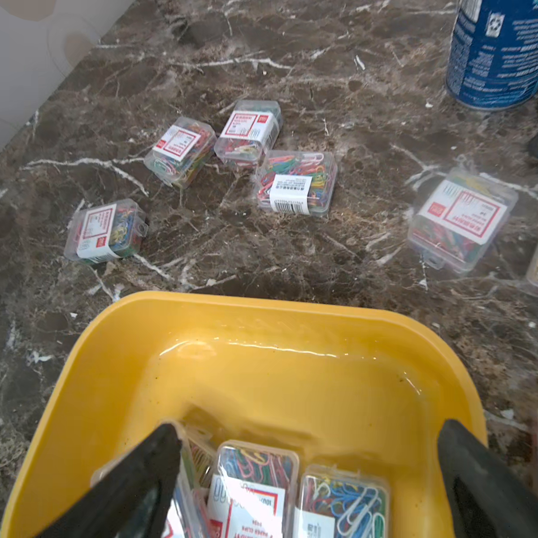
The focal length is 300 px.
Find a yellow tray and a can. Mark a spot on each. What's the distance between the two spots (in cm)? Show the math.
Yellow tray: at (339, 383), depth ~ 21.4 cm
Can: at (506, 36), depth ~ 22.8 cm
Gap in the image plane ~ 27.3 cm
Depth gap = 22.8 - 21.4 = 1.4 cm
Distance = sqrt(gap in the image plane**2 + depth gap**2) = sqrt(27.3**2 + 1.4**2) = 27.3 cm
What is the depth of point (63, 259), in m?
0.327
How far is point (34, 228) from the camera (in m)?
0.358
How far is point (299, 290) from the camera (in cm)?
25.2
